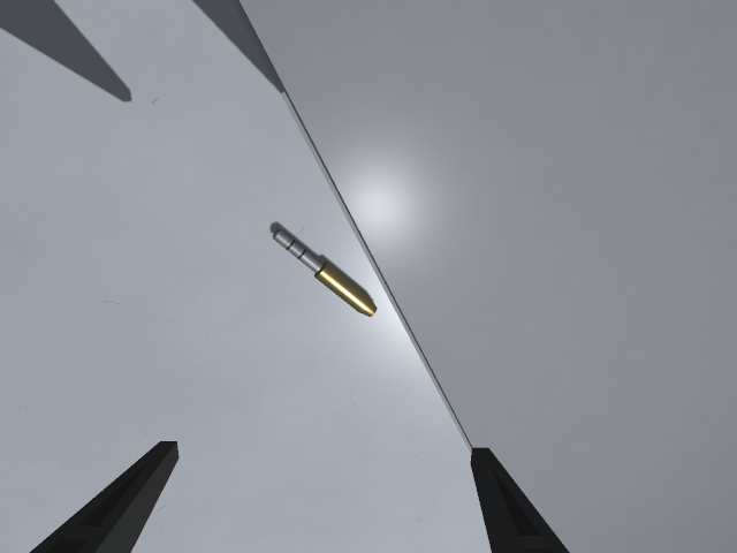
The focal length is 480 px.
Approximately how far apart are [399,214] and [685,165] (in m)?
0.750

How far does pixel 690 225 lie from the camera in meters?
1.294

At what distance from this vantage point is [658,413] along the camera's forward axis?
151.4 cm

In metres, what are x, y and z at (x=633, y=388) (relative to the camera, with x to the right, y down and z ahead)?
(0.812, 0.343, 1.469)

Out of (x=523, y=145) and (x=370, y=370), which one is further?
(x=523, y=145)

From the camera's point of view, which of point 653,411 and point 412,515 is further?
point 653,411

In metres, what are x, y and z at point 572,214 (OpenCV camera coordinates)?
(0.530, -0.160, 1.246)

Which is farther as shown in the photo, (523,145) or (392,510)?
(523,145)

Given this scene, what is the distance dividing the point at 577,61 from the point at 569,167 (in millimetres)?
242

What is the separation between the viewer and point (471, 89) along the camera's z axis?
1108 millimetres

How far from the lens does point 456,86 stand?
1103 mm

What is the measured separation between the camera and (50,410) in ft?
0.882

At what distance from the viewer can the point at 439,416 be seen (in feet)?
0.983

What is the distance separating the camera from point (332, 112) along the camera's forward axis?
109.3 cm

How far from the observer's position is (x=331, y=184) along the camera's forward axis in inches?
9.56

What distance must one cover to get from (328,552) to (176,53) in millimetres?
316

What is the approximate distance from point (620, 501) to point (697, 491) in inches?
11.05
